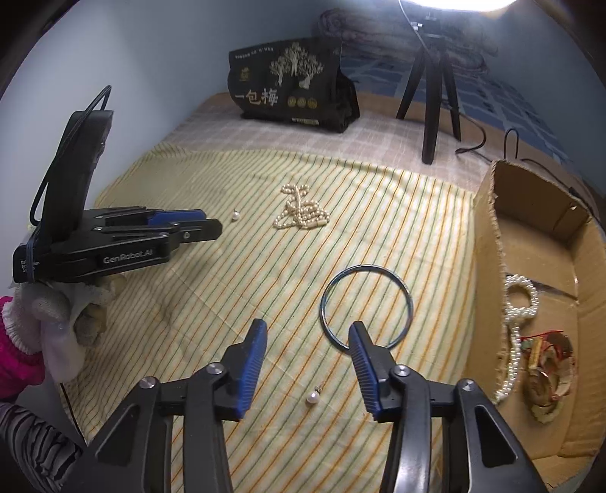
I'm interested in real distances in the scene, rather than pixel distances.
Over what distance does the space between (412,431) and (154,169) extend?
0.47m

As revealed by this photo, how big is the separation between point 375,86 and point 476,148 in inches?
12.53

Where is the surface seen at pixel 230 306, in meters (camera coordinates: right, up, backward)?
(-0.062, -0.036, -0.184)

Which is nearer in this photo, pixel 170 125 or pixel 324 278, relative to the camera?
pixel 324 278

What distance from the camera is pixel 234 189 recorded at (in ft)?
0.85

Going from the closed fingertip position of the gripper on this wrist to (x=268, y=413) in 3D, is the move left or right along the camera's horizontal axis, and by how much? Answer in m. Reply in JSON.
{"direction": "left", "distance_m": 0.027}

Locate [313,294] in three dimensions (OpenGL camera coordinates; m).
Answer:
(0.006, -0.024, -0.178)

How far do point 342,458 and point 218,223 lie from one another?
21.0cm

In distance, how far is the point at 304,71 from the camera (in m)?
0.24

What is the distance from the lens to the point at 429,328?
0.486ft

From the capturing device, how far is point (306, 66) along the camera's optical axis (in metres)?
0.24

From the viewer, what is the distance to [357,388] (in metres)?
0.14

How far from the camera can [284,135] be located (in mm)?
309

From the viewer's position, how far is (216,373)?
2.84 inches

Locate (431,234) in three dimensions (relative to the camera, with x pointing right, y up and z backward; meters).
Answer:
(0.114, 0.026, -0.188)

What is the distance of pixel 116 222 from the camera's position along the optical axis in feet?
0.49

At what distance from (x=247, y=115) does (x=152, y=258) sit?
1.251 feet

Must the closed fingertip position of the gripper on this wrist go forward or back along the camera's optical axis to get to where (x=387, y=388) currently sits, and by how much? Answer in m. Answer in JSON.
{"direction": "back", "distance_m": 0.060}

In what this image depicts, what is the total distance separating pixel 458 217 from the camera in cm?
19.1

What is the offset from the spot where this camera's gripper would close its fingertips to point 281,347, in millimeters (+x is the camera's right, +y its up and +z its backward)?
(-19, -24, -32)

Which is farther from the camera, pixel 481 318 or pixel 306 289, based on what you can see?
pixel 306 289

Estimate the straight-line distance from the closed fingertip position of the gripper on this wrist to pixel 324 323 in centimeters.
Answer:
3.7

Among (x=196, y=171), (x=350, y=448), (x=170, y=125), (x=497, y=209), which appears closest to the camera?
(x=350, y=448)

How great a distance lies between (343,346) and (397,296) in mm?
55

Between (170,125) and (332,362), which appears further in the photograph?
(170,125)

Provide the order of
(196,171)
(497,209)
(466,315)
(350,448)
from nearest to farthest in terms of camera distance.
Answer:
(350,448), (466,315), (497,209), (196,171)

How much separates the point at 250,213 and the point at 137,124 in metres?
0.42
